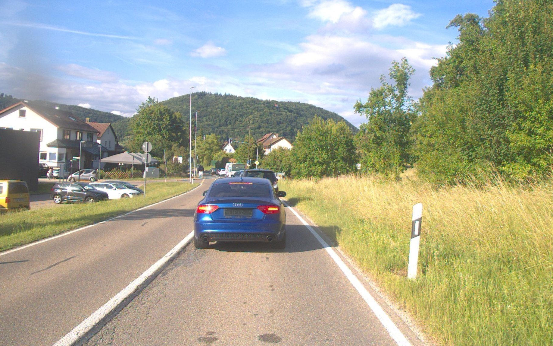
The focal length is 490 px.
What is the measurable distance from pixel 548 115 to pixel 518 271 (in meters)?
6.41

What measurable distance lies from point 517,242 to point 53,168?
6758 centimetres

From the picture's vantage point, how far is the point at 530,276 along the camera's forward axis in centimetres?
639

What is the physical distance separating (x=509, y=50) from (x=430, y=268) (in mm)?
9514

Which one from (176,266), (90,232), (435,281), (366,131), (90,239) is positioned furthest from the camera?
(366,131)

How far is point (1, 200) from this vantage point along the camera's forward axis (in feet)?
87.5

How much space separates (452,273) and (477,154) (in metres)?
12.1

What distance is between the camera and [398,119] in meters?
25.6

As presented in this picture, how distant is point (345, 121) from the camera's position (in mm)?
62782

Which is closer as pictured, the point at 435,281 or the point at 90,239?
the point at 435,281

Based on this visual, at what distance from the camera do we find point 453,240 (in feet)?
28.9

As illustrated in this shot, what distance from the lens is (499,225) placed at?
859cm

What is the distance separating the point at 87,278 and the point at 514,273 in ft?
19.2

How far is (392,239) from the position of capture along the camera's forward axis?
9094 millimetres

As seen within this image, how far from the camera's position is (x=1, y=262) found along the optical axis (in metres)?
8.09

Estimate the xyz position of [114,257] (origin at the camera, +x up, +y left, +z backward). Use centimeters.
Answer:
(-142, 287, -869)

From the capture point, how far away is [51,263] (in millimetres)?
7989

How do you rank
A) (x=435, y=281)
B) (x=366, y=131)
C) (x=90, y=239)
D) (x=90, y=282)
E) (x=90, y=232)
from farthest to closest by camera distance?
(x=366, y=131) > (x=90, y=232) > (x=90, y=239) > (x=90, y=282) > (x=435, y=281)

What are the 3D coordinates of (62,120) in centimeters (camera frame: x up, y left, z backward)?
(780, 3361, -7677)

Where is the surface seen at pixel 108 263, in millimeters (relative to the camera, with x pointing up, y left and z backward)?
(-1416, 2775, -8061)

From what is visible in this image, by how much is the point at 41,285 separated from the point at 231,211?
3.47 metres

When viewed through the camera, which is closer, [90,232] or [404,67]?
[90,232]

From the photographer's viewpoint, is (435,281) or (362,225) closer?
(435,281)
